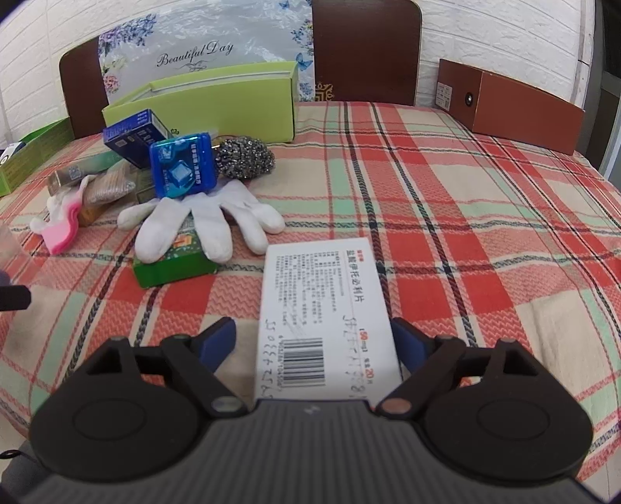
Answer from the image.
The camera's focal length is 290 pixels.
Prompt: Depth reading at the point at (490, 47)? Roughly is fine.
Response: 16 inches

Prompt: Would you say the point at (150, 136) or the point at (384, 347) is farther from the camera?
Response: the point at (150, 136)

Prompt: Say which is more distant from the camera: the point at (338, 178) or the point at (350, 297).
Response: the point at (338, 178)

Prompt: What is the distance between the camera and the point at (73, 225)? Roughly is fine.
Response: 8 inches

